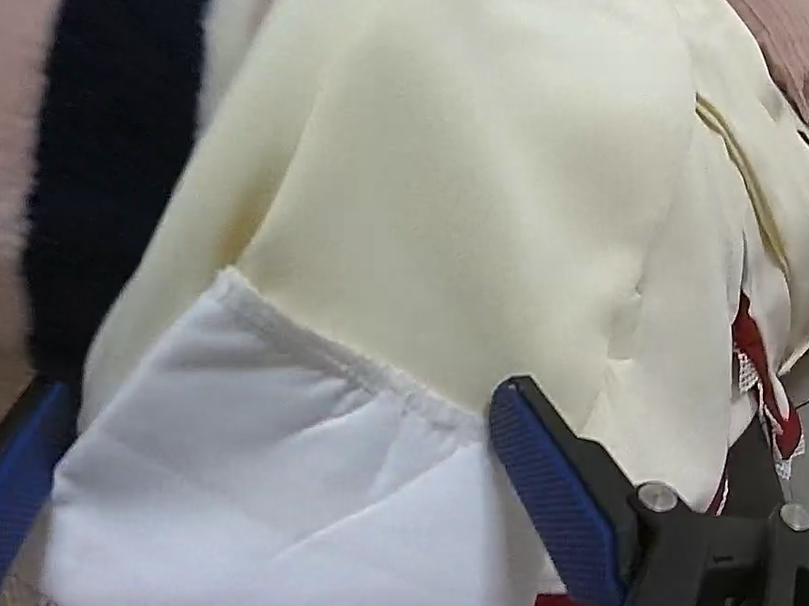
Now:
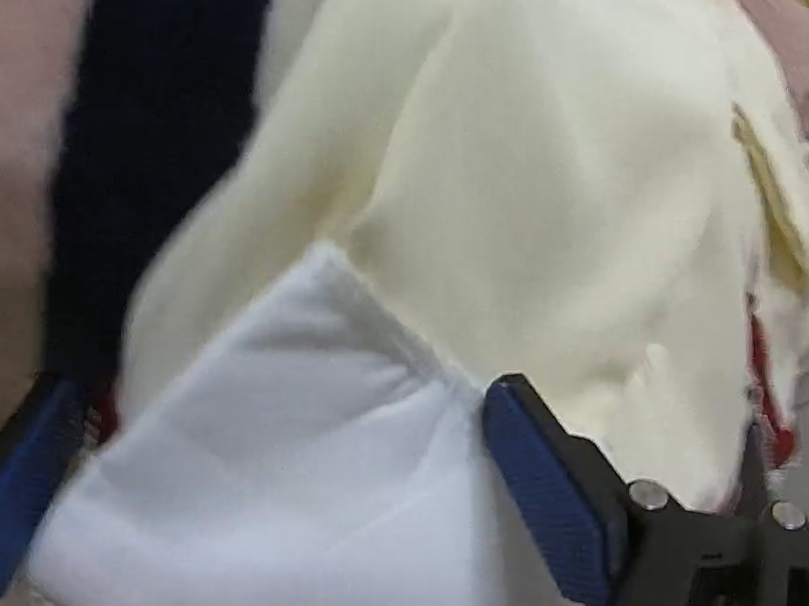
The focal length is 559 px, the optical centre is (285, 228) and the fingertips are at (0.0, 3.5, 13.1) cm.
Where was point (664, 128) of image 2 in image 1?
[617, 130]
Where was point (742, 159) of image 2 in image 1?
[719, 151]
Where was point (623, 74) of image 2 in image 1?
[565, 80]
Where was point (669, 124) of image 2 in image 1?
[622, 125]
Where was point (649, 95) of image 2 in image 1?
[597, 99]
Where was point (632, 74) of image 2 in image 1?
[576, 80]
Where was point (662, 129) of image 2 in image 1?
[614, 131]
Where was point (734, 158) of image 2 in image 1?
[708, 152]
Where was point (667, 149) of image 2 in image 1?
[621, 150]
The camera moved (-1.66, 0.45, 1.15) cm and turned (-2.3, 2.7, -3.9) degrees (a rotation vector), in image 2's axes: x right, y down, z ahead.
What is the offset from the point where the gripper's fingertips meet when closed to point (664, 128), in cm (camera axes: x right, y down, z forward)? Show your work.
Same point in image 1: (617, 130)
Lens distortion: too large to triangulate
Depth ≈ 13.7 cm
Right of the camera ≈ 11.4 cm
Down from the camera ≈ -3.0 cm
Offset = (right, down, depth) − fingertips = (11.4, -3.0, 13.7) − (0.0, 3.5, 13.1) = (11.4, -6.5, 0.6) cm
Between the fingers? no
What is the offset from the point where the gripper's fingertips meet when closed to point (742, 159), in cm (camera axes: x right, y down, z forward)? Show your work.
Same point in image 1: (719, 151)
Lens distortion: too large to triangulate
Depth ≈ 17.1 cm
Right of the camera ≈ 18.8 cm
Down from the camera ≈ -2.8 cm
Offset = (right, down, depth) − fingertips = (18.8, -2.8, 17.1) − (0.0, 3.5, 13.1) = (18.8, -6.3, 4.0) cm
Between the fingers? no
